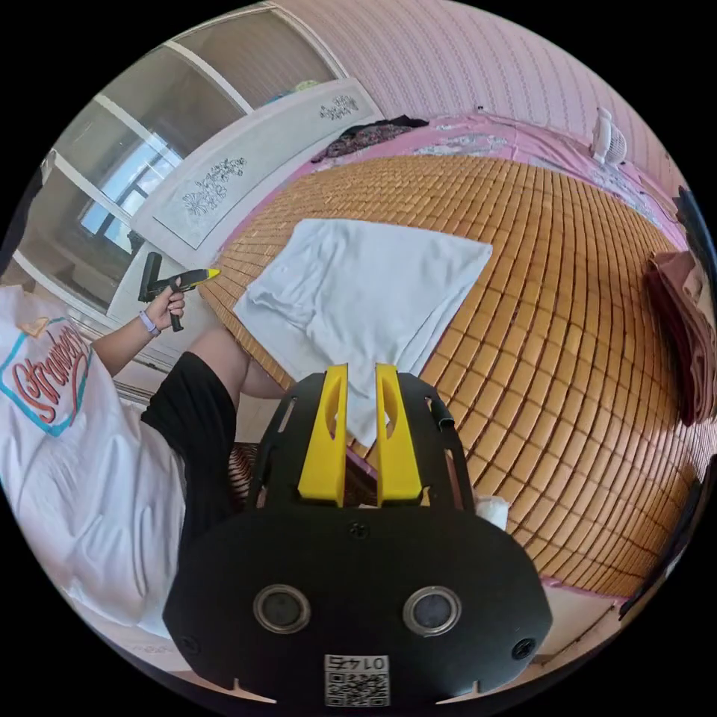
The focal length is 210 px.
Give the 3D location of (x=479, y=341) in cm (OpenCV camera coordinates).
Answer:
(13.3, -2.8, 20.9)

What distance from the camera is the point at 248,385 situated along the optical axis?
1.655 ft

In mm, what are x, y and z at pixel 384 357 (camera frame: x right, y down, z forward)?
(30, -12, 254)

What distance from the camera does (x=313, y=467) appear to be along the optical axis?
0.064 m

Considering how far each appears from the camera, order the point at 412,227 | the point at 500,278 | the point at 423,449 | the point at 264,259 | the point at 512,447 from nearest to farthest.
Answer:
the point at 423,449
the point at 512,447
the point at 500,278
the point at 412,227
the point at 264,259

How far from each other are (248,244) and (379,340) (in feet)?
2.261

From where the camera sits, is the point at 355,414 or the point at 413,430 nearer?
the point at 413,430

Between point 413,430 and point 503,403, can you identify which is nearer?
point 413,430

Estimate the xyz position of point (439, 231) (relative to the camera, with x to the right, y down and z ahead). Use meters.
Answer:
(0.133, -0.225, 0.293)

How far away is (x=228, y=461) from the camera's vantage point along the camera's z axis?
12.77 inches

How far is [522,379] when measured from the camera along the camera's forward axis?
176mm

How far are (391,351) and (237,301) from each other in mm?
441

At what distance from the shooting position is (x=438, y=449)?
0.069 m

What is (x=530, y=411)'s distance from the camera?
16.3 cm

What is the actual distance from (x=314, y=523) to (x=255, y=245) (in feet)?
2.545

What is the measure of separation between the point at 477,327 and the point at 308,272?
1.025 ft

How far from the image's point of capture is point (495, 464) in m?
0.162

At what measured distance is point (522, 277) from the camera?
20.7 cm

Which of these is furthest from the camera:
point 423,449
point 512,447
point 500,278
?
point 500,278

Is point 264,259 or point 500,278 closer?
point 500,278

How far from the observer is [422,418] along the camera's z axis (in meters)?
0.081

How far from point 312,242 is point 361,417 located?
391 mm
